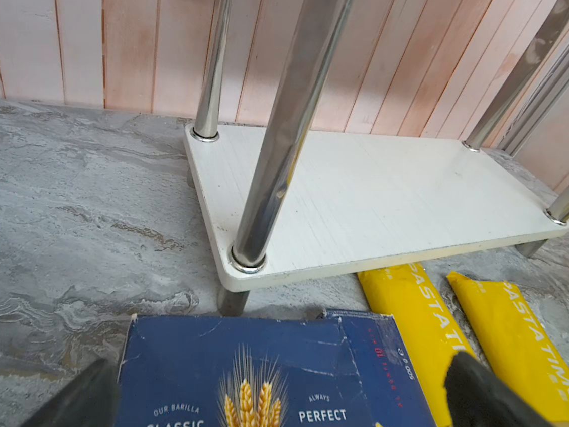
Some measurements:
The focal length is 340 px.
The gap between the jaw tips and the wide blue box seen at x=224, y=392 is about 105 mm.
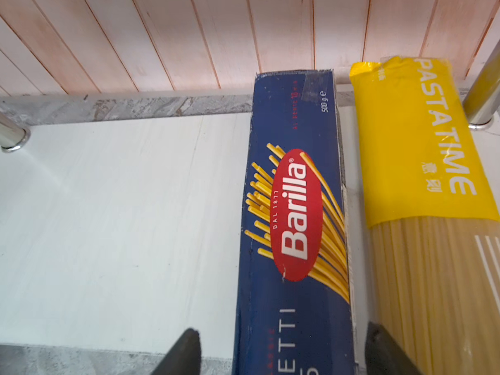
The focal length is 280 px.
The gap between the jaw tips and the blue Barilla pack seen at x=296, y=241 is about 73 mm.
